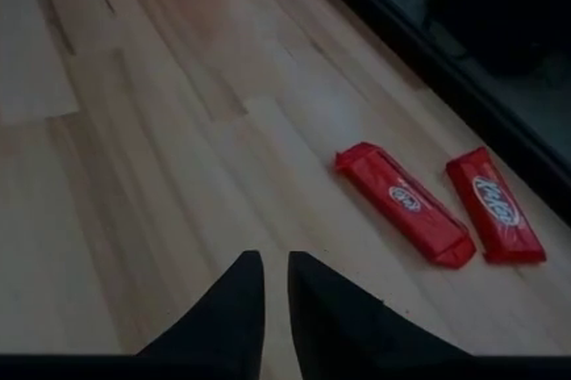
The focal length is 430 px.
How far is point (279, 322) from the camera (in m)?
0.194
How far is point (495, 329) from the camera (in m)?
0.214
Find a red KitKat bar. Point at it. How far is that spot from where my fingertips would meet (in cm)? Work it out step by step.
Where the fingertips would meet: pixel (280, 269), depth: about 10.9 cm
Red KitKat bar: pixel (511, 241), depth: about 23.8 cm
Ahead = object depth - fingertip depth = 23.8 - 10.9 = 12.9 cm
Right of the fingertips: about 14.2 cm
Down from the fingertips: about 0.7 cm
Total distance = sqrt(ahead^2 + right^2 + down^2) = sqrt(12.9^2 + 14.2^2 + 0.7^2) = 19.2 cm
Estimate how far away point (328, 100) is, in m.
0.295
